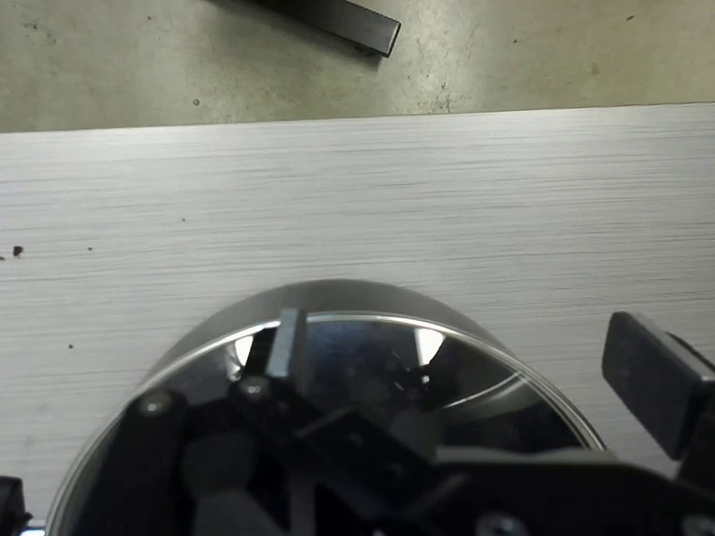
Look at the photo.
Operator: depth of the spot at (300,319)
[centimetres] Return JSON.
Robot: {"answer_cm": 14.7}
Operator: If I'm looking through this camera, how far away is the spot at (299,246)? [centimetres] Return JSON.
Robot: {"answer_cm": 31.6}
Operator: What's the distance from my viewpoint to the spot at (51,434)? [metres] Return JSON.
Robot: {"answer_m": 0.321}
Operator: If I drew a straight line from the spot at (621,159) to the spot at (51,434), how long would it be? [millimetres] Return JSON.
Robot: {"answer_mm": 372}
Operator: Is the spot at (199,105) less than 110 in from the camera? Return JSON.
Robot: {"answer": true}
